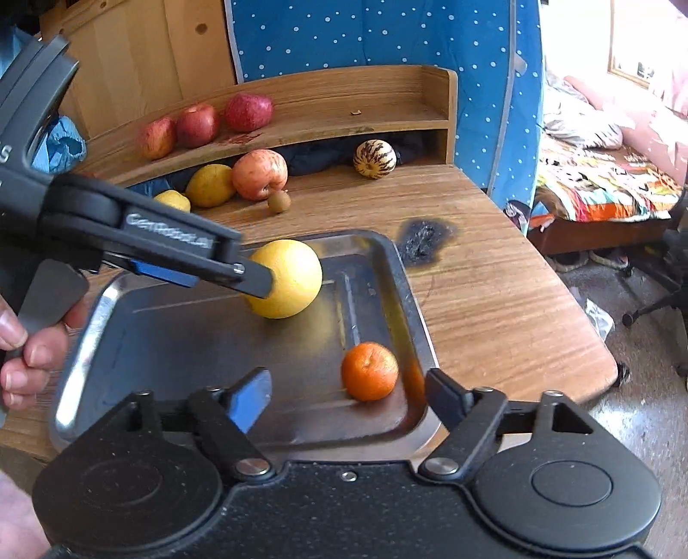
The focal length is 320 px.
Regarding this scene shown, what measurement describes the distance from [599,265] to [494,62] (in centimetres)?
138.9

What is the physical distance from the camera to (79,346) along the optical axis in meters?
0.219

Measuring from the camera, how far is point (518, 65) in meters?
0.346

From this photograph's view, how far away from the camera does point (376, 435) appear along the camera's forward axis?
17.5 cm

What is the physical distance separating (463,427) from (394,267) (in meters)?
0.192

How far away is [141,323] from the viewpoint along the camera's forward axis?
0.253 m

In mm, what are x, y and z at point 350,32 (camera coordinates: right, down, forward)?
(5, -396, 361)

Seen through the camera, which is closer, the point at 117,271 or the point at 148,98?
the point at 117,271

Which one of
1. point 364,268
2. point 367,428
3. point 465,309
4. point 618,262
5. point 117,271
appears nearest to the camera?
point 367,428

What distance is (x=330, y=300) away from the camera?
0.255 meters

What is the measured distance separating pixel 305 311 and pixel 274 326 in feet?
0.088

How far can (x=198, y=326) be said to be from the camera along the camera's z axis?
0.246 metres

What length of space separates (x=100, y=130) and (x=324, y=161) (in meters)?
0.423

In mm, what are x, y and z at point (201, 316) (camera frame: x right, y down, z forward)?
(-124, 16, 254)

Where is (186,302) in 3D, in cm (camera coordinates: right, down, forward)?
(-14.6, 0.4, 26.8)

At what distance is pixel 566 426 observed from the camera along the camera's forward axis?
2.86 inches

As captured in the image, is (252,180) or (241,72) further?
(241,72)

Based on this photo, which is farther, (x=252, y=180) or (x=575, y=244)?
(x=575, y=244)

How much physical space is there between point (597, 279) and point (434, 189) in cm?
136.2

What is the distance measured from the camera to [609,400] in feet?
2.646

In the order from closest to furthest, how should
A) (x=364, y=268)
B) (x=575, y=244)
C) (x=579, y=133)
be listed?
(x=364, y=268) → (x=575, y=244) → (x=579, y=133)

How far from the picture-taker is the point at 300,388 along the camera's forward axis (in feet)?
0.666

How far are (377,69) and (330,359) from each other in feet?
1.426
